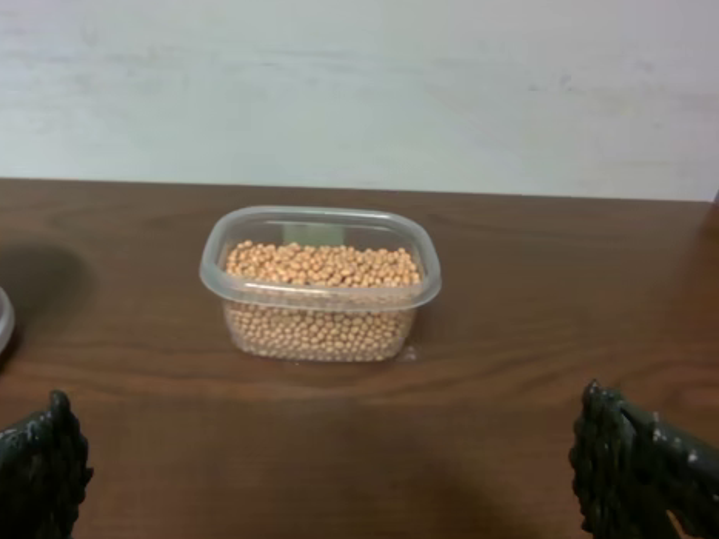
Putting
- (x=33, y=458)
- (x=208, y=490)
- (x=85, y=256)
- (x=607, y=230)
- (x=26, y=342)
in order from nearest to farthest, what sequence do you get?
(x=33, y=458) → (x=208, y=490) → (x=26, y=342) → (x=85, y=256) → (x=607, y=230)

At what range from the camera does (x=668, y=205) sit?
0.652m

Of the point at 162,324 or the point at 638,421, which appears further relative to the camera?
the point at 162,324

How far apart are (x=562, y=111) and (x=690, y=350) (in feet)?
0.996

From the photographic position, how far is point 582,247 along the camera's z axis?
0.537 meters

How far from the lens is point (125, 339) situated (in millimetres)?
352

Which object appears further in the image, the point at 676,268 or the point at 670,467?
the point at 676,268

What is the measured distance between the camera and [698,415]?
344 mm

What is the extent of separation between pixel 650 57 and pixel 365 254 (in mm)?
426

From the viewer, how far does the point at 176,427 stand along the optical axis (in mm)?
291

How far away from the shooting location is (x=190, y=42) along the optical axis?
0.504 m

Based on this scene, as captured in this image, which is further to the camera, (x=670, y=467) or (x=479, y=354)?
(x=479, y=354)

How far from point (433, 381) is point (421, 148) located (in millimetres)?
326

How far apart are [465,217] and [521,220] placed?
2.46 inches

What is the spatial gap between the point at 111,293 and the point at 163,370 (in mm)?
110

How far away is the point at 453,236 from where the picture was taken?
1.733ft

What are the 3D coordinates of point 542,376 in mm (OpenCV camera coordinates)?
(128, 75, 362)

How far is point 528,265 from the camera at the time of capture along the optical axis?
0.493 meters

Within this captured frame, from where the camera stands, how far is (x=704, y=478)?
0.069 m

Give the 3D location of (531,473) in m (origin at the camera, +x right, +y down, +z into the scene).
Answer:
(0.097, 0.115, 0.291)

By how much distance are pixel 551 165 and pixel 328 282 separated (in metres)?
0.400

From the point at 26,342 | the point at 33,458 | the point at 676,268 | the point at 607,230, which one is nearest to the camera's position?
the point at 33,458

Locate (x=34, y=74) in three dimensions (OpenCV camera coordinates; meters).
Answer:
(-0.345, -0.208, 0.501)
